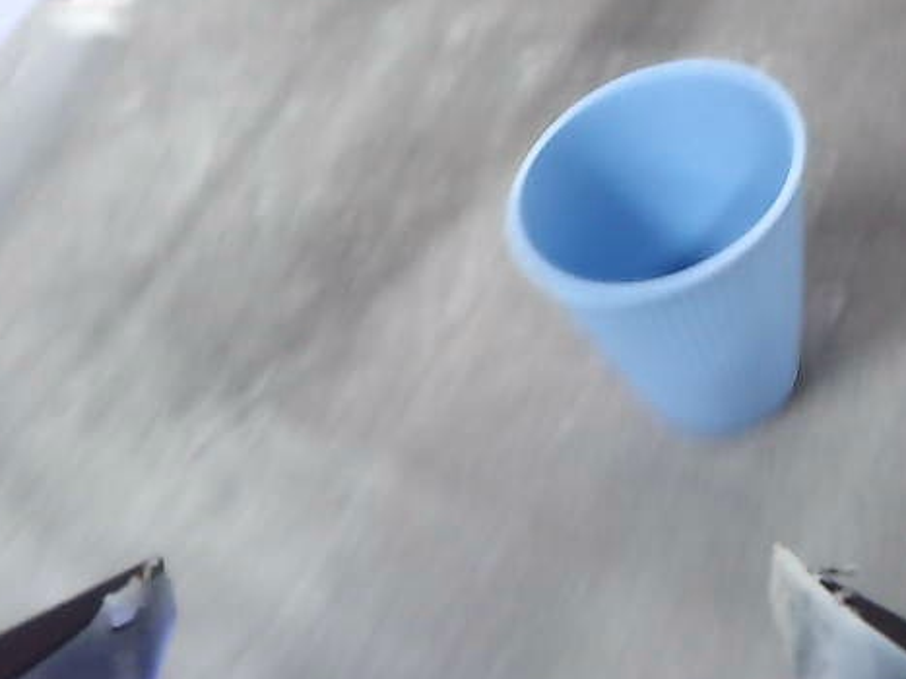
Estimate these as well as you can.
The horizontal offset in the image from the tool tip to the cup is fifty-nine millimetres to the right.
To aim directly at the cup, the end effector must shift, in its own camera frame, up.
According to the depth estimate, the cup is two hundred ninety-three millimetres from the camera.
